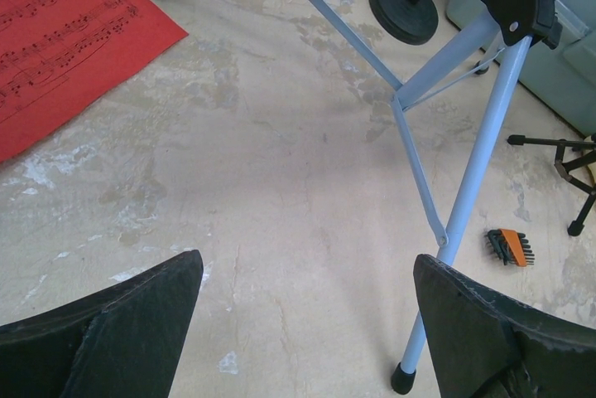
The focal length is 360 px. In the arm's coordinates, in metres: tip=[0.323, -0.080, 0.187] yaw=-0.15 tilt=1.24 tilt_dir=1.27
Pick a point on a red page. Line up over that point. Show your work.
Red page: at (55, 49)
Going straight down, the gripper lands at: (232, 299)
Gap right in the image ≈ -0.168 m
Gap up in the image ≈ 0.193 m
Image right, in the arm's axes = (cos(yaw), sin(yaw)) = (cos(-0.15), sin(-0.15)) = (0.989, -0.149)
Image up, in the arm's axes = (-sin(yaw), cos(yaw)) = (0.149, 0.989)
Move = gap right · image right + gap up · image up = -0.168 · (0.989, -0.149) + 0.193 · (0.149, 0.989) = (-0.137, 0.216) m
Goal = tip + move = (0.323, -0.080) + (-0.137, 0.216) = (0.186, 0.136) m
Distance to move = √((-0.137)² + 0.216²) = 0.256 m
Already lined up (within 0.02 m)? 0.256 ≥ 0.02, so no
